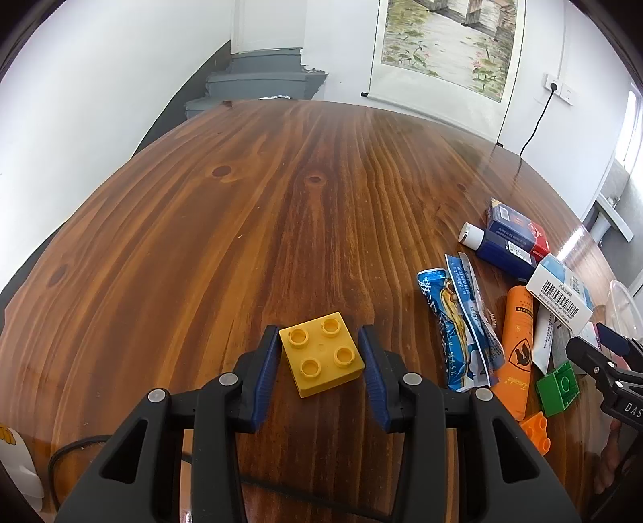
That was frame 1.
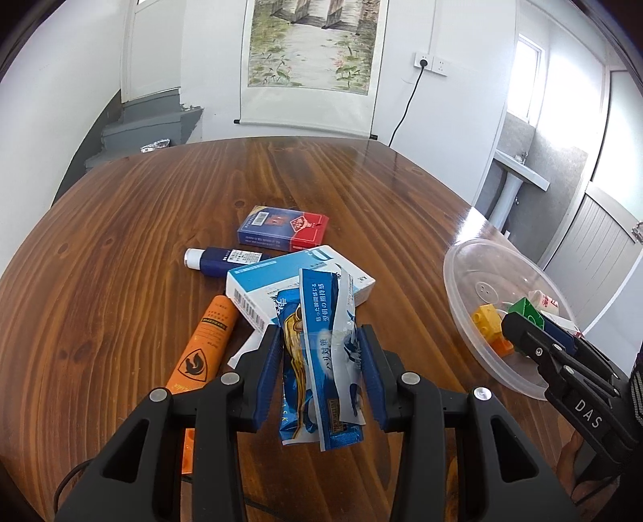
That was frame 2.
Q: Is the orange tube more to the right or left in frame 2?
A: left
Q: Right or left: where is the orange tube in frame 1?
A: right
